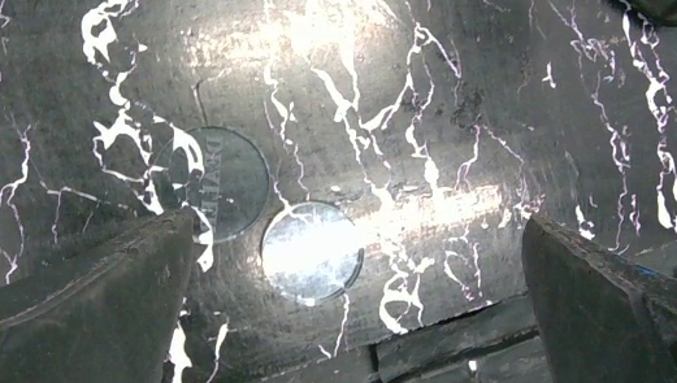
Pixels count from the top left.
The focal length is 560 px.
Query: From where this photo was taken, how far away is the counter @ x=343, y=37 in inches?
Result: 12.6
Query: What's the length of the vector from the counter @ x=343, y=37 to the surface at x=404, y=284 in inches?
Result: 5.9
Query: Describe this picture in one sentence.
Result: Two dark gripper fingers reach in over a black, marble-like surface with white veins, on which two round, see-through discs are lying.
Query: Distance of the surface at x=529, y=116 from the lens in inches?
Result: 13.7
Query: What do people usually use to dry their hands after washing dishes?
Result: A kitchen towel
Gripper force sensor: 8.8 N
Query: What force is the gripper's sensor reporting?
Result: The gripper's force sensor reports 8.8 N.
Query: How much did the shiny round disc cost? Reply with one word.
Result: Unknown
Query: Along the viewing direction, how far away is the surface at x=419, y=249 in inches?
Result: 13.4
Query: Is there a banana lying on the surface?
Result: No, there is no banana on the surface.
